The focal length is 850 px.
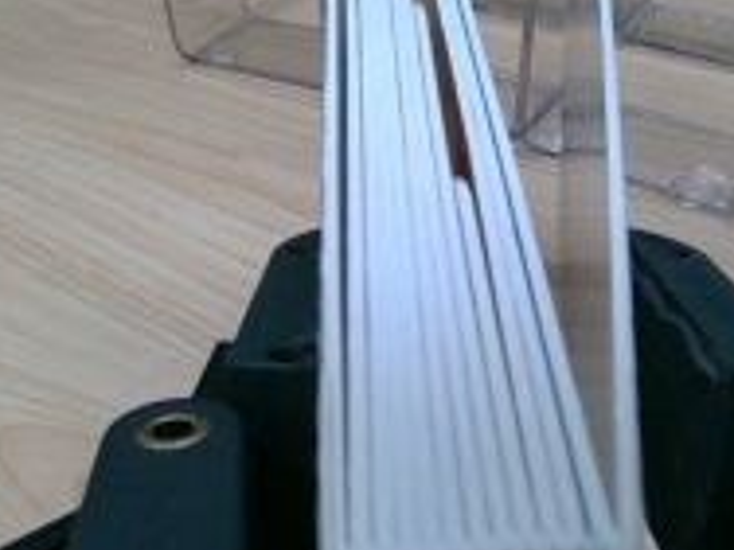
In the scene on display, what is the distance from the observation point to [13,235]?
0.931 ft

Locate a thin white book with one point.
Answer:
[470,368]

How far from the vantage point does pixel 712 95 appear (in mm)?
322

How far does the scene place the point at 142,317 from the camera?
0.809ft

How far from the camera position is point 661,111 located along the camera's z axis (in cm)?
31.6

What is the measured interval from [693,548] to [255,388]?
4.4 centimetres

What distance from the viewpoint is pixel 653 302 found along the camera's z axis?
3.45 inches

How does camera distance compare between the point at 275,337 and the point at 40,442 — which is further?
the point at 40,442

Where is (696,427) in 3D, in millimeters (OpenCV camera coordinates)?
(31, 14, 78)

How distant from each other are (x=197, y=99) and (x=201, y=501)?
295 millimetres

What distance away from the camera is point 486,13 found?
15.13 inches

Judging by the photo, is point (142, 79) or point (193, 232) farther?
point (142, 79)

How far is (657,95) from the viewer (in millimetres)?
324

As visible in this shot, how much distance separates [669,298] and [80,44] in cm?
35.6

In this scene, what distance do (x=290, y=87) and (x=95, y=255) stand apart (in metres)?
0.12

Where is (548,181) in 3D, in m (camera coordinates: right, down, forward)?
(0.061, -0.031, 0.282)

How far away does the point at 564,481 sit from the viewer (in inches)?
2.45

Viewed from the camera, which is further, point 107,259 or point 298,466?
point 107,259
